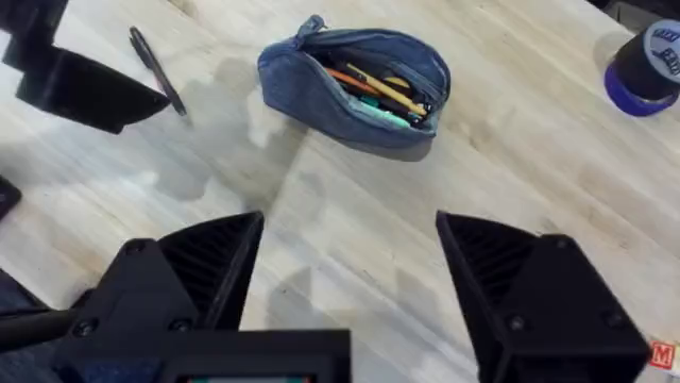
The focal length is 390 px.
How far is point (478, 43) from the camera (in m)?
0.554
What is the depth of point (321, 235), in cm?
46.8
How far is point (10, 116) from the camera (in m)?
0.458
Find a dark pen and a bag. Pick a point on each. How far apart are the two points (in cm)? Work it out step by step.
Dark pen: pixel (140, 46), depth ~ 48.7 cm
Bag: pixel (303, 92), depth ~ 45.3 cm
Gap across the image ~ 21.8 cm
Depth gap = 48.7 - 45.3 = 3.4 cm
Straight-line distance = sqrt(gap across the image**2 + depth gap**2) = sqrt(21.8**2 + 3.4**2) = 22.1 cm
